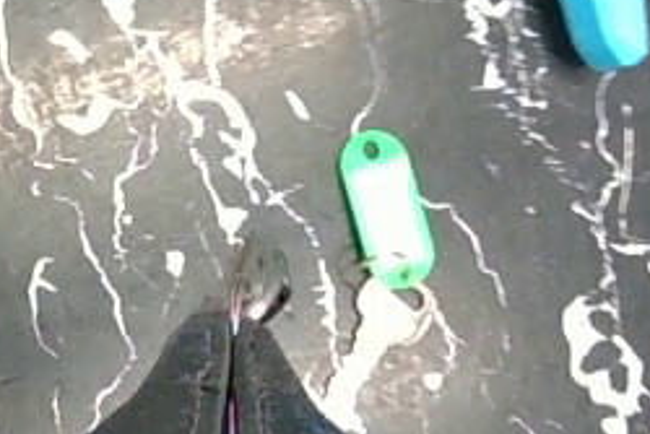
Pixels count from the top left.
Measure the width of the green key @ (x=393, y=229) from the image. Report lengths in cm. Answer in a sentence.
It measures about 2.1 cm.

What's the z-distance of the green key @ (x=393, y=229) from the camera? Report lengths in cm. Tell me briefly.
Looks like 30.9 cm.

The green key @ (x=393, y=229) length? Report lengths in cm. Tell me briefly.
close to 4.9 cm

